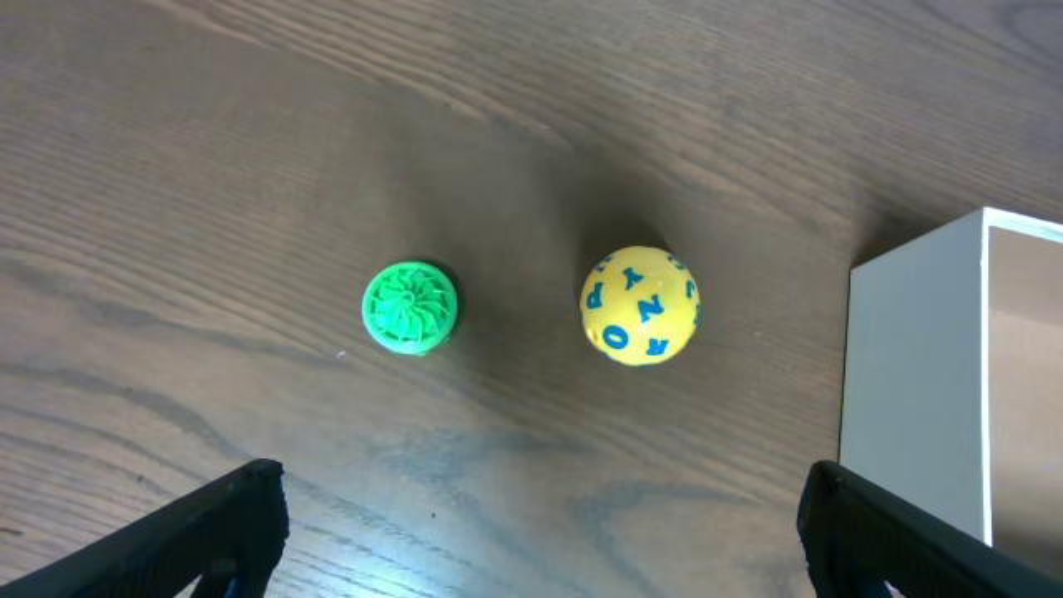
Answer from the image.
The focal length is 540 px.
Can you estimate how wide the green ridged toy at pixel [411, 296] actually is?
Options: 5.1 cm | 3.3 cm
5.1 cm
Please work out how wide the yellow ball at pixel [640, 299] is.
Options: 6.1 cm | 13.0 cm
6.1 cm
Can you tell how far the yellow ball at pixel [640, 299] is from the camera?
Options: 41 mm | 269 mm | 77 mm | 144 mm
269 mm
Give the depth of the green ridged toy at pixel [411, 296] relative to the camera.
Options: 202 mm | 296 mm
296 mm
